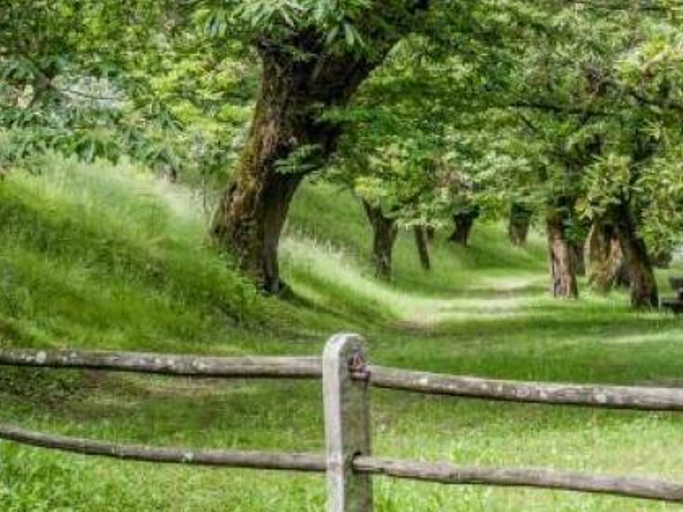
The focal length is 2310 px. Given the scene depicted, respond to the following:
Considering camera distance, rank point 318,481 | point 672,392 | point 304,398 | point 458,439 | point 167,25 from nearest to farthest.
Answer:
point 672,392, point 318,481, point 458,439, point 304,398, point 167,25

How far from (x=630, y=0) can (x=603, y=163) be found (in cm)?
1163

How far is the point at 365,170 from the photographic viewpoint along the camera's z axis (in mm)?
59151

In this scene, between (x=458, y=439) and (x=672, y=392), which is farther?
(x=458, y=439)

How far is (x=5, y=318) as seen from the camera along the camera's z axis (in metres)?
29.9

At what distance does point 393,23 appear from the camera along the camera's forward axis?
33.7 m

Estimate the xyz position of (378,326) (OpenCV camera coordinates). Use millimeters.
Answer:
(891, 1685, 55001)

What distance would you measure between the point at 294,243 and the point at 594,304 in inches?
416

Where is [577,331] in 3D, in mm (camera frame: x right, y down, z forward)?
(4984, 1599, 48712)

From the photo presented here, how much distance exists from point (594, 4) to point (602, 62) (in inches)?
197

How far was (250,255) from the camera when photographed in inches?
1891

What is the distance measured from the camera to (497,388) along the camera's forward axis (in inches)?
524

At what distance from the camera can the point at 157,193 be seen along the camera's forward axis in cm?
5217

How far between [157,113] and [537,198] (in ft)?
129

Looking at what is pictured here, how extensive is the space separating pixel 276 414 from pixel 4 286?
7.91 m

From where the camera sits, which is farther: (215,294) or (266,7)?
(215,294)

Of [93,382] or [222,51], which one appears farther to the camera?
[222,51]

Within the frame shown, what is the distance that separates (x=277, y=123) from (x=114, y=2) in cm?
1542

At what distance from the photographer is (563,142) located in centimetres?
5519

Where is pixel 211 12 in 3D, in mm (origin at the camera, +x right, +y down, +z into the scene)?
(-1120, -2093, 19901)

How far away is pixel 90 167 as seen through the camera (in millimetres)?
51268

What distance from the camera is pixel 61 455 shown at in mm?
18409

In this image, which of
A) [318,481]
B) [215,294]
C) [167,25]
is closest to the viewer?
[318,481]
